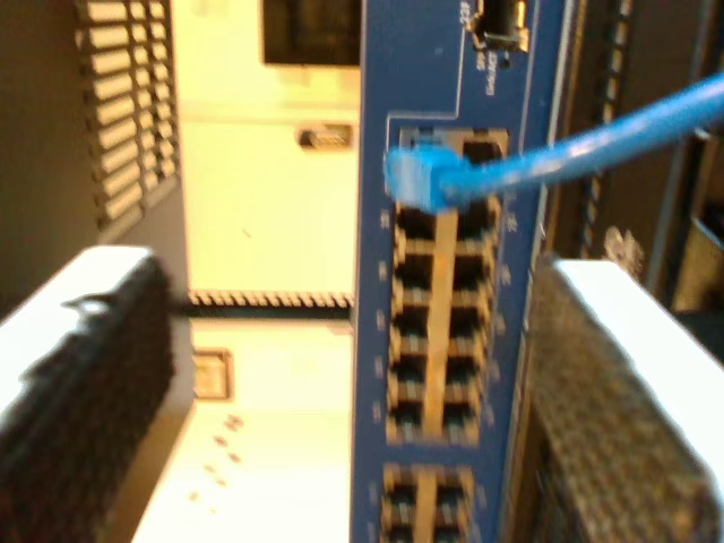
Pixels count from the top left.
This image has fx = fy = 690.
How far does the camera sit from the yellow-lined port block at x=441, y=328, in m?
0.182
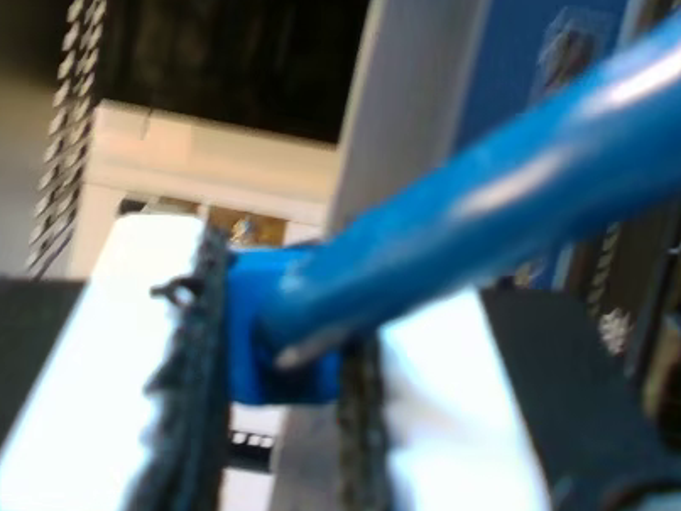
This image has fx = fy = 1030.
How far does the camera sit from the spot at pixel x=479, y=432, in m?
0.074
